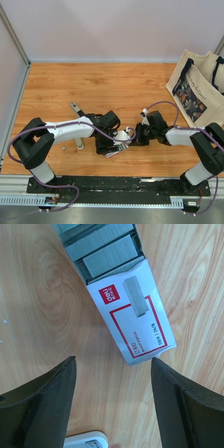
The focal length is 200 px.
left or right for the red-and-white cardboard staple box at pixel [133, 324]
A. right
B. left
A. right
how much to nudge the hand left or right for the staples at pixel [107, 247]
Left: 0.3 centimetres
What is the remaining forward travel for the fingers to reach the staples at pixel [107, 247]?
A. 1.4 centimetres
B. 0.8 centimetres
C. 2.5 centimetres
C. 2.5 centimetres
